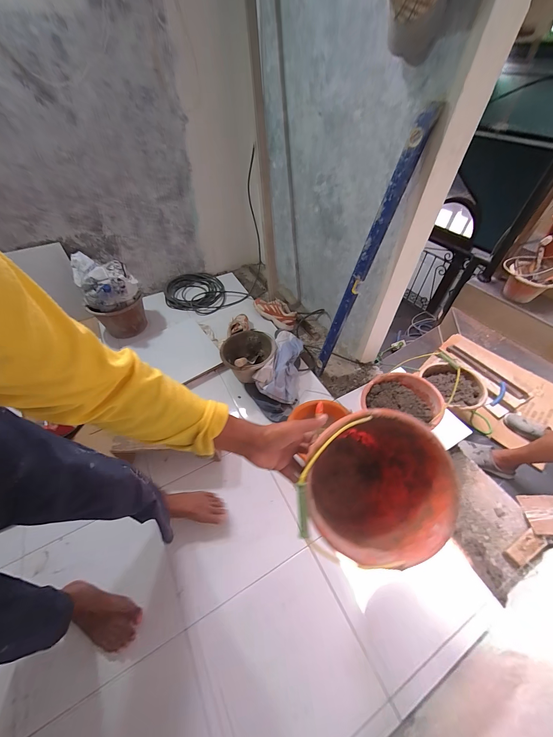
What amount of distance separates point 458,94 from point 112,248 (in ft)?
5.24

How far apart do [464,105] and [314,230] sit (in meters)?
0.70

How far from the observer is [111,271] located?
4.025ft

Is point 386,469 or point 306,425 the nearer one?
point 306,425

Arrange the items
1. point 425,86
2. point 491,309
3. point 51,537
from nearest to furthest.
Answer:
point 425,86 → point 51,537 → point 491,309

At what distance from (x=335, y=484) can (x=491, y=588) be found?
63.3 centimetres

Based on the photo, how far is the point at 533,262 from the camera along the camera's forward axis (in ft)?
5.27

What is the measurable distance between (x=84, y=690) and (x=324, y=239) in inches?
66.54

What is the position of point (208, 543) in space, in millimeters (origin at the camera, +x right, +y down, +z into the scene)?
(-223, 574, 871)

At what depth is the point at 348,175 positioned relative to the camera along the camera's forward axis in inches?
39.67

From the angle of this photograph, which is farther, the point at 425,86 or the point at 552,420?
the point at 552,420

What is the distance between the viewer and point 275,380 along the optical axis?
1.13 m

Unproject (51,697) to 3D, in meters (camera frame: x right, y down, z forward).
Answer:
(-0.545, 0.794, 0.641)

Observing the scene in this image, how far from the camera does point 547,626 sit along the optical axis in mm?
695

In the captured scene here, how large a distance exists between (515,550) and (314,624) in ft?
2.31

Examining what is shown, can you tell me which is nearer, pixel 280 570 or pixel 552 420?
pixel 280 570

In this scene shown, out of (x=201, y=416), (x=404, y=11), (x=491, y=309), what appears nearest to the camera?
(x=201, y=416)

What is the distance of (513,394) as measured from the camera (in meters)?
1.40

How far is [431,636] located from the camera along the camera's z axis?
0.70 metres

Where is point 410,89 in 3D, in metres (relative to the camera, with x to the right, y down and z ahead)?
(0.352, -0.738, 0.696)

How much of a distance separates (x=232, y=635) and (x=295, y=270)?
1.61 metres

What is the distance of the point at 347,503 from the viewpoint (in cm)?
65.1

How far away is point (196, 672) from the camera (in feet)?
2.25
